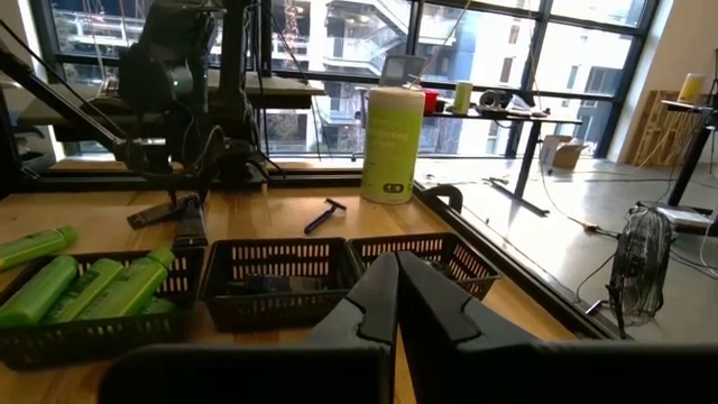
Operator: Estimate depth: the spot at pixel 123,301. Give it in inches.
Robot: 12.6 inches
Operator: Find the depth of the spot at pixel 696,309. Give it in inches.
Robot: 77.4 inches
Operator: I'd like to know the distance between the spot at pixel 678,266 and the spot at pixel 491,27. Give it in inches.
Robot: 107.1 inches
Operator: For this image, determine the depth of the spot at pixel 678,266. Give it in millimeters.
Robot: 2415 millimeters
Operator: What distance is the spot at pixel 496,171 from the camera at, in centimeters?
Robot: 389.5 centimeters
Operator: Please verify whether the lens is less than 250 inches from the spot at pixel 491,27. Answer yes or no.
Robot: yes
